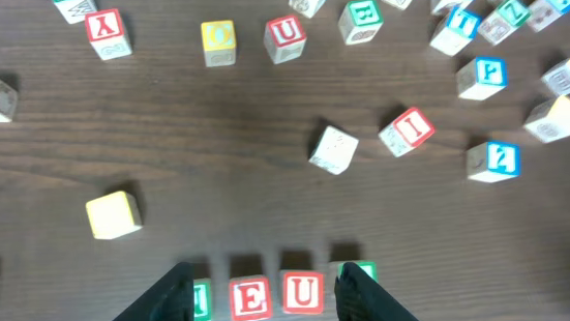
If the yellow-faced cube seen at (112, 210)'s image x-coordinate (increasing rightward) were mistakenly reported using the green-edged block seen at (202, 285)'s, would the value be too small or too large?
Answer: too large
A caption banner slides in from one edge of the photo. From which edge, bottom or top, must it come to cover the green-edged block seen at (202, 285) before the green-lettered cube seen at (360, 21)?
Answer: bottom
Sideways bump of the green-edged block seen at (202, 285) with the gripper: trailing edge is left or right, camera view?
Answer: right
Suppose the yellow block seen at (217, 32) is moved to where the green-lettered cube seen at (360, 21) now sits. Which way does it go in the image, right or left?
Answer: right
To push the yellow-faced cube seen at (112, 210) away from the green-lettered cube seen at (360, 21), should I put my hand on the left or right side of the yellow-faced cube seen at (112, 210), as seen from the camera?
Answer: right
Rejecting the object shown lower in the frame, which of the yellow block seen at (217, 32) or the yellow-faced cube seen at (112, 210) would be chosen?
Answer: the yellow block
